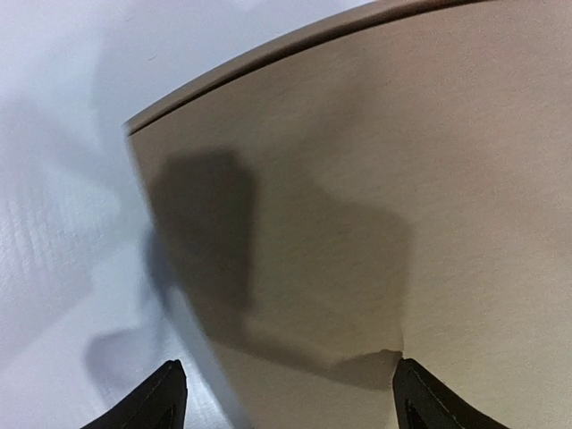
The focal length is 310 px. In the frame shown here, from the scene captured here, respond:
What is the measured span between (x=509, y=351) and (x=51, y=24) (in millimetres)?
236

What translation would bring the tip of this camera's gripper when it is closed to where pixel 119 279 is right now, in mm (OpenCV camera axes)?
(-76, -25, 34)

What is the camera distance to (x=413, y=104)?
0.233 ft

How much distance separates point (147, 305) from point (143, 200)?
50 millimetres

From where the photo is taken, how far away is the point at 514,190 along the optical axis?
0.065 meters

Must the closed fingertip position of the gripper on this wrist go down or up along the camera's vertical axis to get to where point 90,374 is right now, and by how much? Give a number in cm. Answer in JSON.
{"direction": "down", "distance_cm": 2.0}

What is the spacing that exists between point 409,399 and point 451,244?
0.159 feet

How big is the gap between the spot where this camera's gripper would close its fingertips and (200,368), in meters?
0.077

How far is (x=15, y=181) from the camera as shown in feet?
0.318

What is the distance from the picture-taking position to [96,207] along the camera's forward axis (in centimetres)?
12.2

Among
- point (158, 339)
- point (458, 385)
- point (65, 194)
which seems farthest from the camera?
point (158, 339)

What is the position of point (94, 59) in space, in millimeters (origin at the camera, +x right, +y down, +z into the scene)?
(-91, -77, 119)

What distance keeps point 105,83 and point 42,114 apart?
0.035 metres

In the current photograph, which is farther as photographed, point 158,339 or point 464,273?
point 158,339

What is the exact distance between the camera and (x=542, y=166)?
60 millimetres

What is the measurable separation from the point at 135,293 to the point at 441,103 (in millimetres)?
142

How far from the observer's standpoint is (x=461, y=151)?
6.9cm

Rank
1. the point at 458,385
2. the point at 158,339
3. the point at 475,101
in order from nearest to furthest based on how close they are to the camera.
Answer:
the point at 475,101 → the point at 458,385 → the point at 158,339

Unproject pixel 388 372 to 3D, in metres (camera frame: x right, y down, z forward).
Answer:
(0.039, 0.055, 0.093)

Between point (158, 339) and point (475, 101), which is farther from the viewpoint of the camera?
point (158, 339)

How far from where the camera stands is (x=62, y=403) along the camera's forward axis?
99 mm

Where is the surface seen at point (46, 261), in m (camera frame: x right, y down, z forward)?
(-0.100, 0.020, 0.105)

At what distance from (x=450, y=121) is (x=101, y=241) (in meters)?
0.140

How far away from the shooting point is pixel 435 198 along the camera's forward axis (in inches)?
2.95

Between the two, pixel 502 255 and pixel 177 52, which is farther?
pixel 177 52

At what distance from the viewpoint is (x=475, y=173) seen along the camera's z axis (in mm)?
69

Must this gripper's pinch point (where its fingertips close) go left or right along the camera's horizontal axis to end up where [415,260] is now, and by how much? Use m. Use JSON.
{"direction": "right", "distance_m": 0.037}
